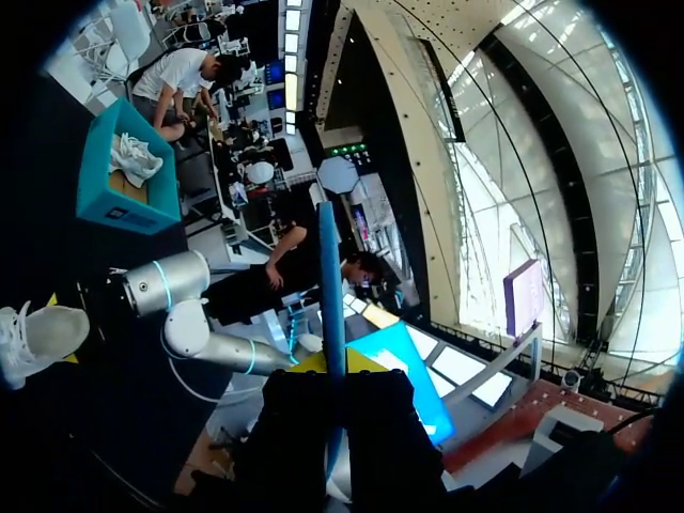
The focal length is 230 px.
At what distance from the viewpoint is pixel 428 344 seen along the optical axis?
387.3 centimetres

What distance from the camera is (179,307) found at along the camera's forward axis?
0.353 m

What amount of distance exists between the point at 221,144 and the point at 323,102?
5548 mm

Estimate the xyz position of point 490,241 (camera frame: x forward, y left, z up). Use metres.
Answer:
(4.498, -3.548, 0.491)

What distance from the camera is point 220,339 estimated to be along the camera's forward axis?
447 millimetres

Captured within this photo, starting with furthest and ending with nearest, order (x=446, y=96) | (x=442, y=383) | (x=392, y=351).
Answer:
1. (x=446, y=96)
2. (x=442, y=383)
3. (x=392, y=351)

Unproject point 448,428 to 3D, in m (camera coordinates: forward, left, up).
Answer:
(1.184, -0.795, -1.222)

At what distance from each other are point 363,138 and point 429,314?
580.1cm

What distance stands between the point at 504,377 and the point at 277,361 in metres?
3.051

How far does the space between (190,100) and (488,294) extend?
643.8cm

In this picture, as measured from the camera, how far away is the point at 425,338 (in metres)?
4.134

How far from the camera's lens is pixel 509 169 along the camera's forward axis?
11.413 feet

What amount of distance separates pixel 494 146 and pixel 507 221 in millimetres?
1688

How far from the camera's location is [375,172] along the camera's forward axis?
6355 millimetres

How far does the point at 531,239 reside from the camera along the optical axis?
3.437 m

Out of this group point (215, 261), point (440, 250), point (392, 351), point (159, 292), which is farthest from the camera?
point (440, 250)

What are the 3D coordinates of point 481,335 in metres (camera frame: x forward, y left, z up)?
(4.343, -3.303, -1.714)

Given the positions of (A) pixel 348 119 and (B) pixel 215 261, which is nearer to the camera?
(B) pixel 215 261

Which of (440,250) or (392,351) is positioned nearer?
(392,351)

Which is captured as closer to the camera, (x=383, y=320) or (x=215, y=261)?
(x=215, y=261)

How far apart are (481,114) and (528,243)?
298.7cm

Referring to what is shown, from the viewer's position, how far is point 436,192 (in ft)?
17.079

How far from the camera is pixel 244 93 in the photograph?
3.999 meters
